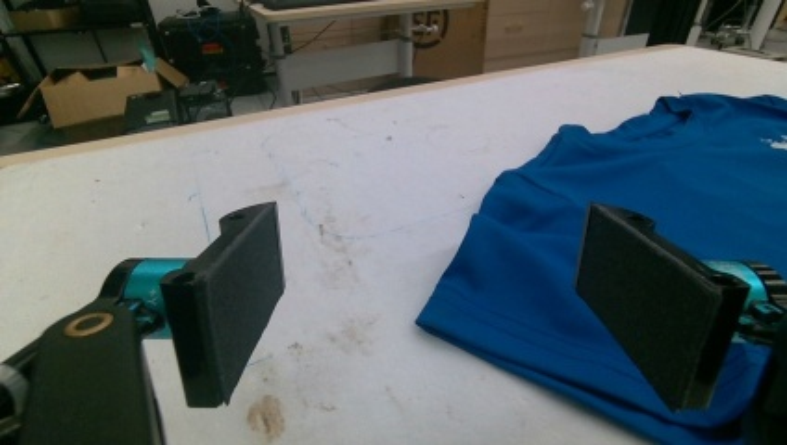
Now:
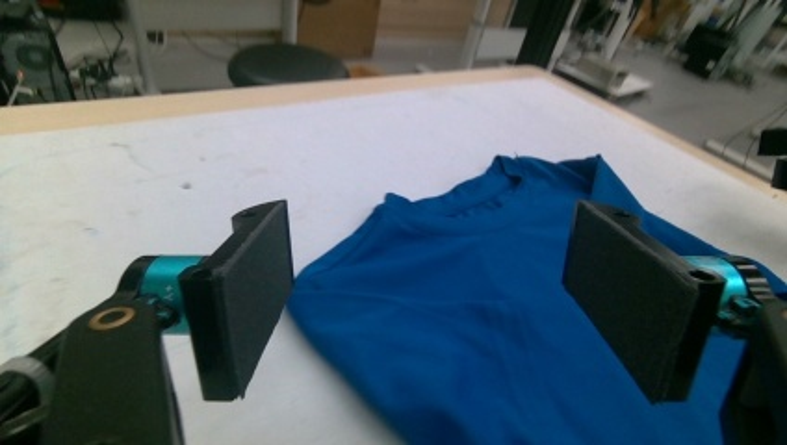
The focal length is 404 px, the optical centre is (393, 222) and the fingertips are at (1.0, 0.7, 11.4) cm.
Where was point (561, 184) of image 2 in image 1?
[739, 112]
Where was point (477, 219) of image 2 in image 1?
[653, 142]
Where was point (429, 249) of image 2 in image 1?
[612, 161]
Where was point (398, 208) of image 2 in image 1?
[575, 132]
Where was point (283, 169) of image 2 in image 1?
[460, 124]
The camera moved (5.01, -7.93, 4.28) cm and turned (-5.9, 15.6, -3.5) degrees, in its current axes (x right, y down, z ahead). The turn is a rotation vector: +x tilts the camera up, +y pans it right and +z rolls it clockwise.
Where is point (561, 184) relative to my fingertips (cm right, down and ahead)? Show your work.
Match in image 1: (739, 112)
Lens distortion: small
With the camera's turn undone = (739, 112) rotated by (5.9, -15.6, 3.5) degrees = (594, 104)
Shift in y = 104 - 184 = -80 px
Pixels from centre = 104 - 222 = -118 px
Depth = (focal length * move down - pixels from centre * move ahead) / shift = (404 * (-7.93) - (-118) * 4.28) / (-80) = (-3203.72 - (-505.04)) / (-80) = -2698.68 / (-80) = 33.7 cm
Right of the camera = (x - centre x) * depth / focal length = (561 - 393) * 33.7 / 404 = 14.0 cm
Down from the camera = (y - centre y) * depth / focal length = (184 - 222) * 33.7 / 404 = -3.2 cm
Offset = (right, down, depth) - fingertips = (14.0, -3.2, 33.7) - (1.0, 0.7, 11.4) = (13.0, -3.9, 22.3) cm
Between the fingers? no
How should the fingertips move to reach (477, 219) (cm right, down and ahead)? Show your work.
Match in image 1: (653, 142)
Lens distortion: small
With the camera's turn undone = (653, 142) rotated by (5.9, -15.6, 3.5) degrees = (527, 122)
Shift in y = 122 - 219 = -97 px
Pixels from centre = 122 - 222 = -100 px
Depth = (focal length * move down - pixels from centre * move ahead) / shift = (404 * (-7.93) - (-100) * 4.28) / (-97) = (-3203.72 - (-428)) / (-97) = -2775.72 / (-97) = 28.6 cm
Right of the camera = (x - centre x) * depth / focal length = (477 - 393) * 28.6 / 404 = 5.9 cm
Down from the camera = (y - centre y) * depth / focal length = (219 - 222) * 28.6 / 404 = -0.2 cm
Offset = (right, down, depth) - fingertips = (5.9, -0.2, 28.6) - (1.0, 0.7, 11.4) = (4.9, -0.9, 17.2) cm
Between the fingers? no
